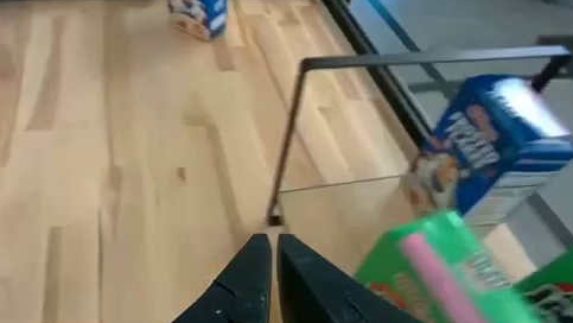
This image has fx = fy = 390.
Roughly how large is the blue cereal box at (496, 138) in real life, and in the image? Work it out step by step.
Real size: about 12.3 cm
Edges: (415, 209), (541, 100)
Size in pixels = sqrt((541 - 415)^2 + (209 - 100)^2) = 167 px
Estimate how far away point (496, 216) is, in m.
0.29
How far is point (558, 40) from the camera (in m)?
2.35
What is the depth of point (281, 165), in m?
0.31
